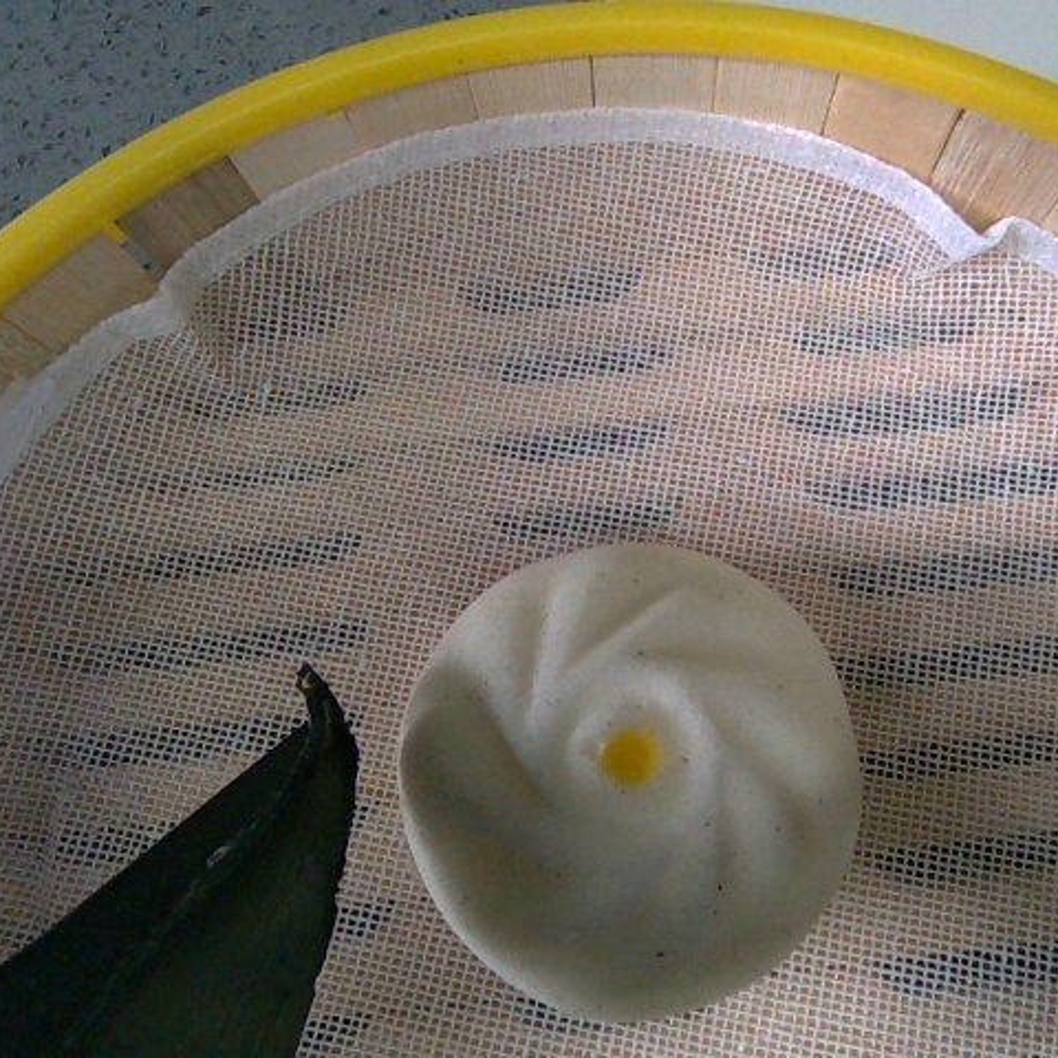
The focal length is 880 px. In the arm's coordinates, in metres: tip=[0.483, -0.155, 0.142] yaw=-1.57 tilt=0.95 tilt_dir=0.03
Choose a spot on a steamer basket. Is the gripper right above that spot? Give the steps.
Steamer basket: pixel (984, 931)
Going straight down, the gripper lands at: (703, 727)
Offset right in the picture ≈ 0.039 m
Offset up in the picture ≈ -0.021 m
Picture right, in the arm's axes = (cos(yaw), sin(yaw)) = (cos(-1.57), sin(-1.57)) = (0.001, -1.000)
Picture up, in the arm's axes = (-sin(yaw), cos(yaw)) = (1.000, 0.001)
Move = offset right × picture right + offset up × picture up = 0.039 × (0.001, -1.000) + (-0.021) × (1.000, 0.001) = (-0.021, -0.039) m
Goal = tip + move = (0.483, -0.155) + (-0.021, -0.039) = (0.462, -0.194) m
Distance to move = √((-0.021)² + (-0.039)²) = 0.044 m
Lined up (within 0.02 m)? 0.044 ≥ 0.02, so no
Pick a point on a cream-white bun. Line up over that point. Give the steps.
Cream-white bun: pixel (631, 754)
Going straight down, the gripper lands at: (703, 727)
Offset right in the picture ≈ -0.009 m
Offset up in the picture ≈ -0.005 m
Picture right, in the arm's axes = (cos(yaw), sin(yaw)) = (cos(-1.57), sin(-1.57)) = (0.001, -1.000)
Picture up, in the arm's axes = (-sin(yaw), cos(yaw)) = (1.000, 0.001)
Move = offset right × picture right + offset up × picture up = -0.009 × (0.001, -1.000) + (-0.005) × (1.000, 0.001) = (-0.005, 0.009) m
Goal = tip + move = (0.483, -0.155) + (-0.005, 0.009) = (0.478, -0.146) m
Distance to move = √((-0.005)² + 0.009²) = 0.010 m
Already lined up (within 0.02 m)? 0.010 < 0.02, so yes
